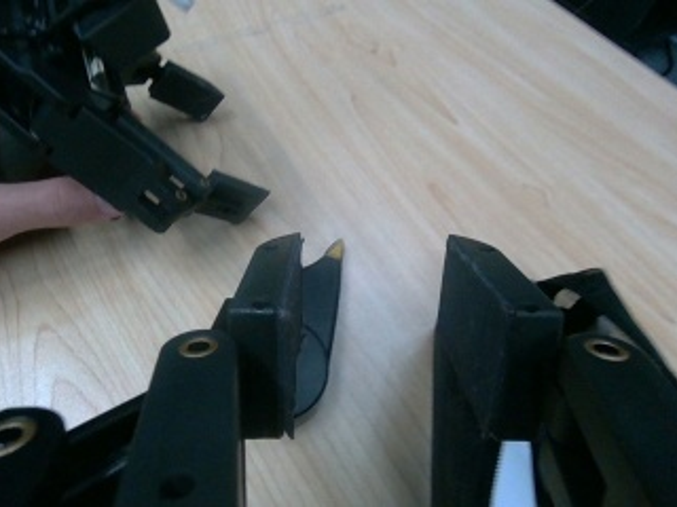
Which object lies further away from the lens, the surface at (606, 72) or the surface at (595, 184)?
=> Between the surface at (606, 72) and the surface at (595, 184), the one lying at greater depth is the surface at (606, 72).
The surface at (468, 201) and the surface at (373, 366): which of them is farther from the lens?
=> Of the surface at (468, 201) and the surface at (373, 366), the more distant from the viewpoint is the surface at (468, 201).
Estimate the camera's range to the surface at (20, 379). Round it.
=> In this image, the depth of the surface at (20, 379) is roughly 8 inches.
Where along the depth axis is the surface at (34, 167), counting from the camera? Round it.
=> From the viewpoint of this photo, the surface at (34, 167) is 8 inches away.
Compute the depth of the surface at (350, 347) in camera coordinates. Round it.
=> Relative to the camera, the surface at (350, 347) sits at a depth of 9 inches.
Please give distance of the surface at (606, 72) from the surface at (468, 201). Round it.
=> Measured point to point, the surface at (606, 72) and the surface at (468, 201) are 8 inches apart.
